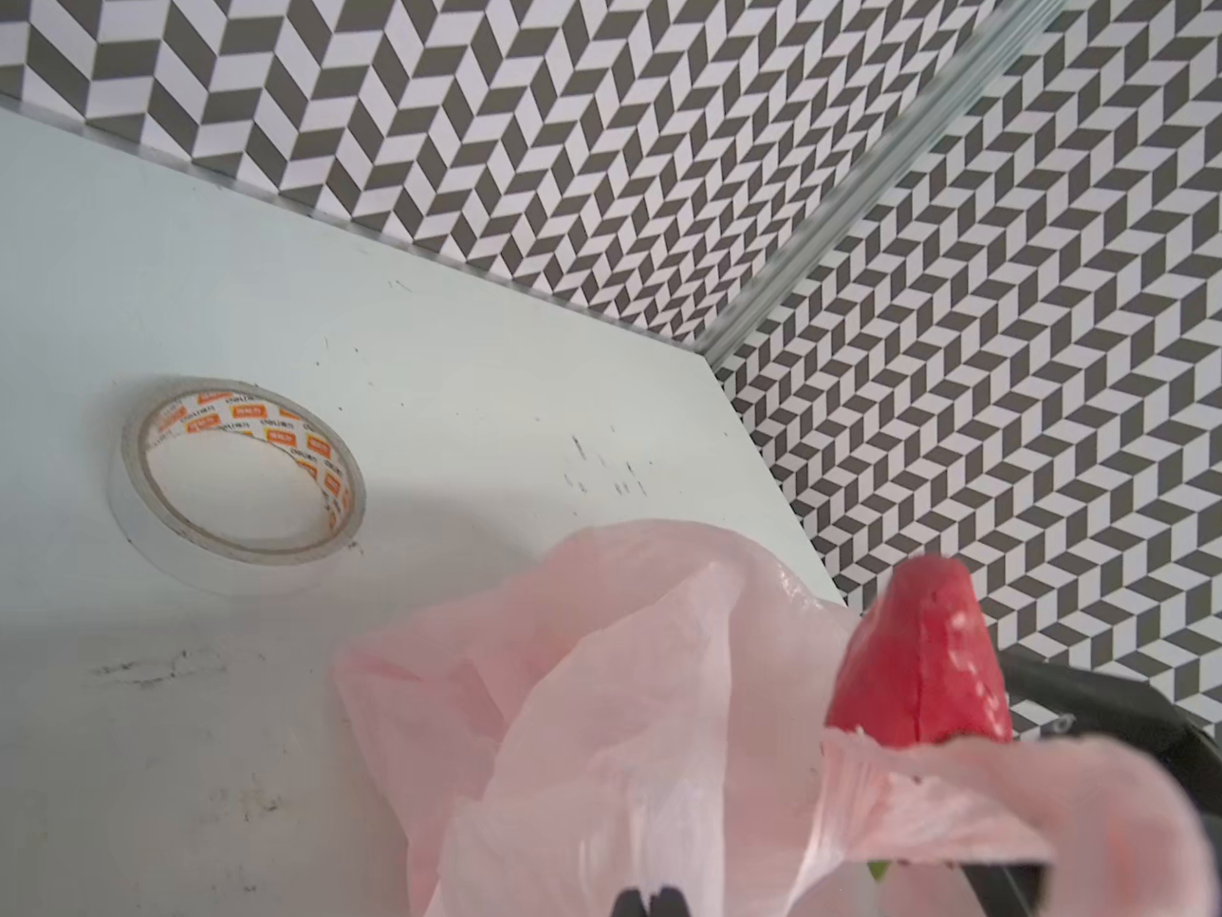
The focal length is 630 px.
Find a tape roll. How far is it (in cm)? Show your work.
Location: (237, 567)
Edges: (203, 589), (269, 392)
Size in the image = √((269 − 203)² + (589 − 392)²) = 208 px
Physical size ≈ 9.1 cm
Distance = focal length × physical size / size in the image = 630 × 9.1 / 208 = 27.6 cm
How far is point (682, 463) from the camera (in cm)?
58.2
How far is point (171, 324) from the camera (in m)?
0.310
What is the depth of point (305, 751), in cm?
25.1
